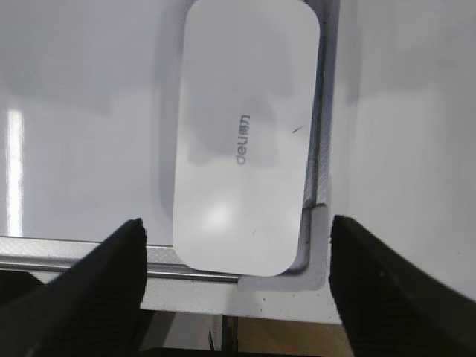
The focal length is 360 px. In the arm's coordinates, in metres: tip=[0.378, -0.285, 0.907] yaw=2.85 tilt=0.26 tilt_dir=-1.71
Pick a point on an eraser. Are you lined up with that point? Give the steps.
Eraser: at (242, 134)
Where the gripper would land: (238, 201)
Error right in the image: about 0.001 m
Error up in the image: about 0.031 m
Image right, in the arm's axes = (cos(yaw), sin(yaw)) = (cos(2.85), sin(2.85)) = (-0.958, 0.287)
Image up, in the arm's axes = (-sin(yaw), cos(yaw)) = (-0.287, -0.958)
Move = error right * image right + error up * image up = 0.001 * (-0.958, 0.287) + 0.031 * (-0.287, -0.958) = (-0.010, -0.029) m
Goal = tip + move = (0.378, -0.285) + (-0.010, -0.029) = (0.368, -0.314) m
Length of the move = sqrt((-0.010)^2 + (-0.029)^2) = 0.031 m
Lined up (within 0.02 m)? 0.031 >= 0.02, so no
